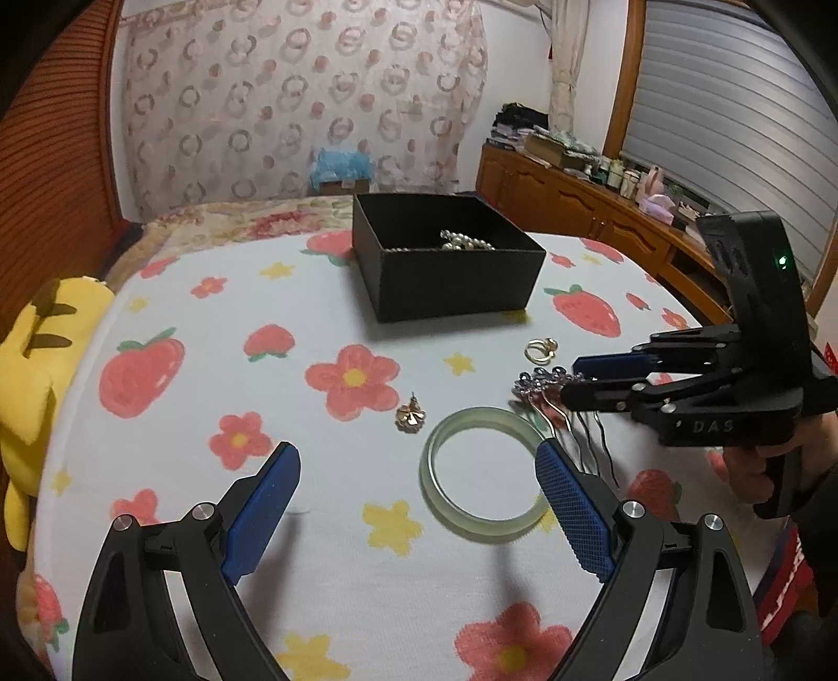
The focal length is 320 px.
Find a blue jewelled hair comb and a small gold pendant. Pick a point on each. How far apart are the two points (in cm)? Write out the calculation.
Blue jewelled hair comb: pixel (545, 385), depth ~ 19.2 cm
Small gold pendant: pixel (411, 418), depth ~ 17.2 cm
Offset across the image ~ 8.5 cm
Depth offset = 19.2 - 17.2 = 2.0 cm
Distance = sqrt(offset across the image**2 + depth offset**2) = sqrt(8.5**2 + 2.0**2) = 8.7 cm
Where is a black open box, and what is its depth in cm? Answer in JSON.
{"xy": [445, 262], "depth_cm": 20.5}
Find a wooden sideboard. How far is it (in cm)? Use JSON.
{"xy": [576, 205], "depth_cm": 136.6}
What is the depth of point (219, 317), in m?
0.21
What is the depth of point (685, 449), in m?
0.17
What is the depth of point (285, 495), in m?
0.10
